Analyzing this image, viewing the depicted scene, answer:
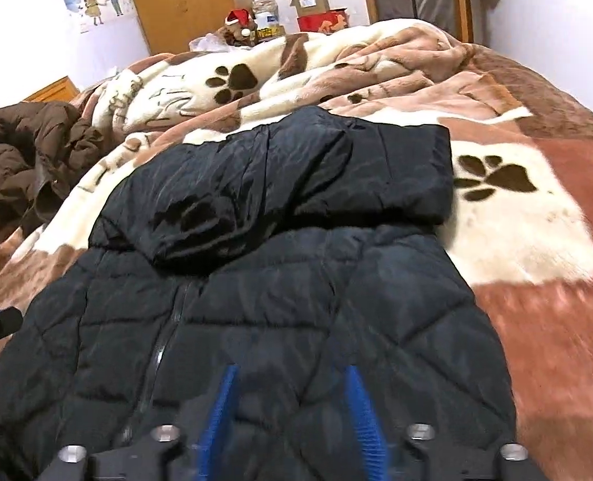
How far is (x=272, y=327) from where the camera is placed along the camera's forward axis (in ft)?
0.753

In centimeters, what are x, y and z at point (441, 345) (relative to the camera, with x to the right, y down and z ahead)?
(9.1, 6.2, 17.9)

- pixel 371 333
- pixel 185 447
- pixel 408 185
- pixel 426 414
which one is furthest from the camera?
pixel 408 185

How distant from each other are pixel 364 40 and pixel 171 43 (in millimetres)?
2047

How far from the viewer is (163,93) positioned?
779mm

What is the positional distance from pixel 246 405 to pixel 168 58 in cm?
105.4

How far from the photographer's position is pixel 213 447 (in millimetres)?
69

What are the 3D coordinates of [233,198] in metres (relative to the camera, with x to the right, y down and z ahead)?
(-0.066, -0.045, 0.334)

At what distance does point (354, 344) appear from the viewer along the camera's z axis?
0.204 meters

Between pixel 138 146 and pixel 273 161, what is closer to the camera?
pixel 273 161

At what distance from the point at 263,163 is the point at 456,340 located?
26.3cm

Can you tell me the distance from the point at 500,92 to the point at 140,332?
0.781 m

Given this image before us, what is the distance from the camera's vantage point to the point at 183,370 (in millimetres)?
214

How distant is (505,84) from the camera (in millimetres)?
579

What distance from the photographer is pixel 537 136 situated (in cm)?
39.5

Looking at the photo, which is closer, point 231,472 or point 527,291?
point 231,472

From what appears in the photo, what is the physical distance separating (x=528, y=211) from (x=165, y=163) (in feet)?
1.547

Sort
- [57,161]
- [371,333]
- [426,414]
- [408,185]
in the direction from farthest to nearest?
1. [57,161]
2. [408,185]
3. [371,333]
4. [426,414]

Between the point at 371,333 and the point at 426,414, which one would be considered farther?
the point at 371,333

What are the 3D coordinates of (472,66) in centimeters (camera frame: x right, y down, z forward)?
(50.8, -53.5, 75.1)

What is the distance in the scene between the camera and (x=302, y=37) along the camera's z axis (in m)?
0.775

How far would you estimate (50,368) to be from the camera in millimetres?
243

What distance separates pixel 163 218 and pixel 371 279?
0.822 ft
